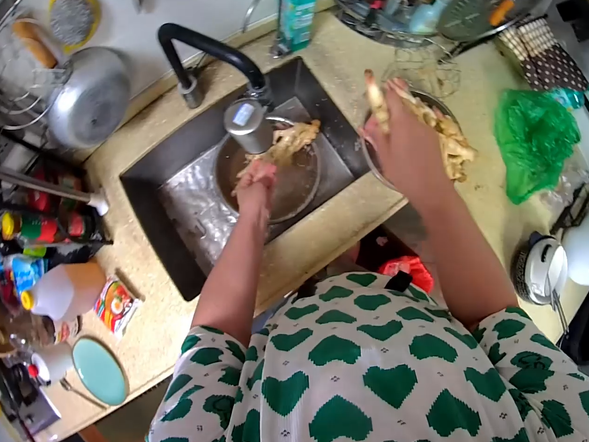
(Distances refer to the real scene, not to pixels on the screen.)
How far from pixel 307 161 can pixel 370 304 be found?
49.9 cm

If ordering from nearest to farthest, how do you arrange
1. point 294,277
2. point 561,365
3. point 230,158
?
point 561,365 < point 294,277 < point 230,158

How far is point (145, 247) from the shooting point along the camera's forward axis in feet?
1.994

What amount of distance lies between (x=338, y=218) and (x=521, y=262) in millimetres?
493

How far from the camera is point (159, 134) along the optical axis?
0.636 m

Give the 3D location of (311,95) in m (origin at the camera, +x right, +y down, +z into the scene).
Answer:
(0.040, -0.369, 0.802)

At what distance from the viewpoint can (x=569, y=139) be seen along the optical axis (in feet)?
1.735

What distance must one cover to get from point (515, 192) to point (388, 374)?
736mm

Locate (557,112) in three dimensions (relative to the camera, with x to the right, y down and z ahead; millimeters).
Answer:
(707, -290, 503)

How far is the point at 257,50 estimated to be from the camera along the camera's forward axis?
65.5 centimetres

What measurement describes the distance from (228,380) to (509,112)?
3.047ft

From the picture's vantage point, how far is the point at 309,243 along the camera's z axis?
0.608 meters

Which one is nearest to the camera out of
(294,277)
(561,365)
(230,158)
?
(561,365)

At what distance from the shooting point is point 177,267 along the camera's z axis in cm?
139.6

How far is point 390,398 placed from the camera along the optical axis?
0.663ft

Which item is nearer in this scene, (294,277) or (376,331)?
(376,331)

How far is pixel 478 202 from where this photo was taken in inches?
25.09

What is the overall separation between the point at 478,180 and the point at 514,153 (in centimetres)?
19.3

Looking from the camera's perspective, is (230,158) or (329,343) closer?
(329,343)

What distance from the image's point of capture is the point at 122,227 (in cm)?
61.0

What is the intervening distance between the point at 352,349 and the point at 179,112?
639 mm

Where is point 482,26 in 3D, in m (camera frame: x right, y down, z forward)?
(0.448, -0.492, 0.485)
